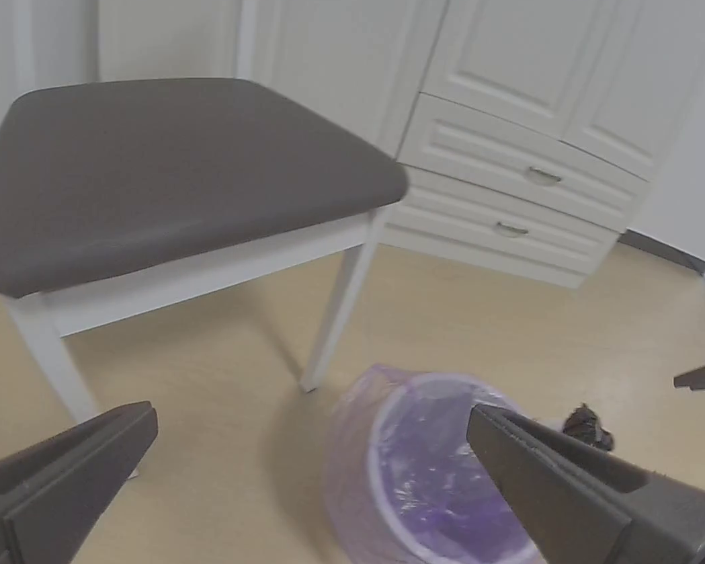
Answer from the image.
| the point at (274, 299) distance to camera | 30 in |
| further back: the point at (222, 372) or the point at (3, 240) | the point at (222, 372) |
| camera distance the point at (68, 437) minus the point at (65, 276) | -4 in |
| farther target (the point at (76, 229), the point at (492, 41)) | the point at (492, 41) |
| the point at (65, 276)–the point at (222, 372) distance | 19 in |
